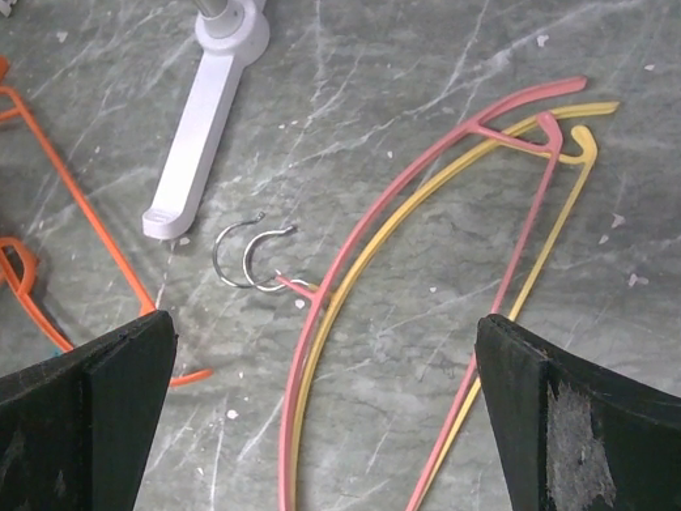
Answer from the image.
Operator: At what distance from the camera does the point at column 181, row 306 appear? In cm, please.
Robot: 40.6cm
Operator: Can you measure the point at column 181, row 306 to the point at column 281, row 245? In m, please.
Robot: 0.094m
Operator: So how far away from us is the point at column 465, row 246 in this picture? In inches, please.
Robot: 14.3in
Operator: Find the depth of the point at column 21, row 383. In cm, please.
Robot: 9.1cm
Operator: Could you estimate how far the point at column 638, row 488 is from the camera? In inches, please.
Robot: 2.6in
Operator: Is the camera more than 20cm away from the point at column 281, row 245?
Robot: yes
